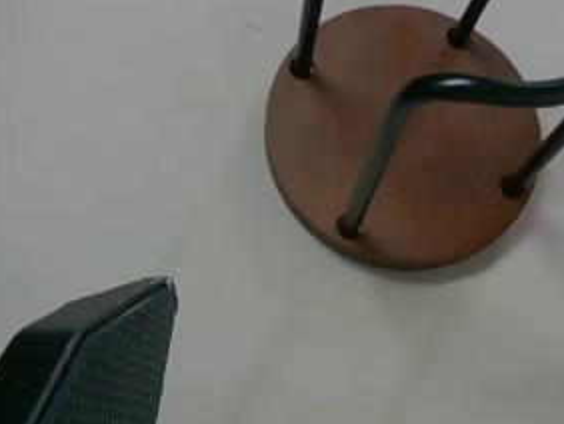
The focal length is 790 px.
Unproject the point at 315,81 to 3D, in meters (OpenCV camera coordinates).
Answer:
(0.012, -0.048, 0.287)

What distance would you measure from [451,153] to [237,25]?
91 millimetres

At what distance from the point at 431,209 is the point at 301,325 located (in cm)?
6.0

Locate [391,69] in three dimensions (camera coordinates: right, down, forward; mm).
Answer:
(41, -53, 290)

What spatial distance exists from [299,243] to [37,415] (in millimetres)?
204

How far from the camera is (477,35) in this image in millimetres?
296

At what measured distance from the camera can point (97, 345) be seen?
7.9cm

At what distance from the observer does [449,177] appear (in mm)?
276

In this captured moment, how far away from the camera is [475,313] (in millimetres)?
265

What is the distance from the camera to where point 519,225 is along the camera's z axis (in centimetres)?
27.6

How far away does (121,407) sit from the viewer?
8.5 cm

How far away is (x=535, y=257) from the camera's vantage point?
0.271 m

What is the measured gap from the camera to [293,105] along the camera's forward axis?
0.283m

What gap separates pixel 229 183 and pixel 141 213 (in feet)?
0.102

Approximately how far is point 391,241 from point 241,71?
0.082 m

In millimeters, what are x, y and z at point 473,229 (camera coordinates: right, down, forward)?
(67, 6, 270)

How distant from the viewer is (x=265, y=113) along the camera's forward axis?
282mm

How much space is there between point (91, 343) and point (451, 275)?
0.678ft
